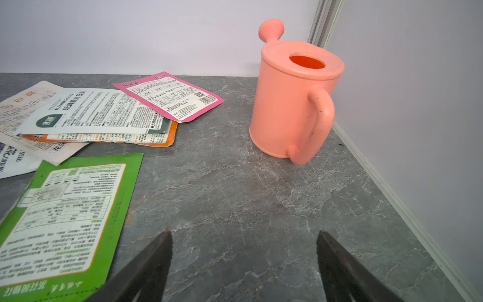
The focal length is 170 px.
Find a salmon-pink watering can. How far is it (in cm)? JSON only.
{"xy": [300, 70], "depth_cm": 17.0}
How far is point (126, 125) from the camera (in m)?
0.246
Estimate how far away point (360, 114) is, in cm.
30.5
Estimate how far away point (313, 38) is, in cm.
40.0
